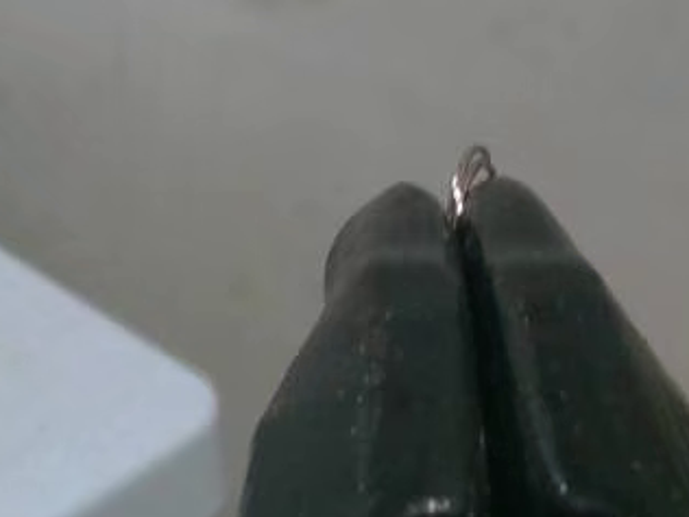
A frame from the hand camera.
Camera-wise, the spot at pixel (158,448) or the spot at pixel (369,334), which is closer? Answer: the spot at pixel (369,334)
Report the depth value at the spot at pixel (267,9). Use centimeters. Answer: 41.9cm
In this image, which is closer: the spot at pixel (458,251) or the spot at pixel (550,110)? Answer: the spot at pixel (458,251)
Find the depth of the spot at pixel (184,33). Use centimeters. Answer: 46.2cm
